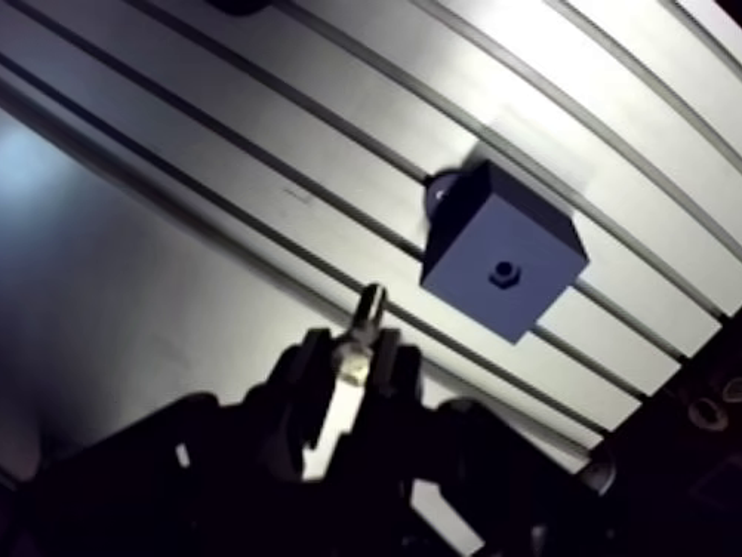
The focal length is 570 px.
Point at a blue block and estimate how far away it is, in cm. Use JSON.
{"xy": [505, 254], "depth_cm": 33.4}
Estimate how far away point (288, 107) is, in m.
0.360
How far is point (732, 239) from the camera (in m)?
0.408
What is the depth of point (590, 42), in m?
0.334
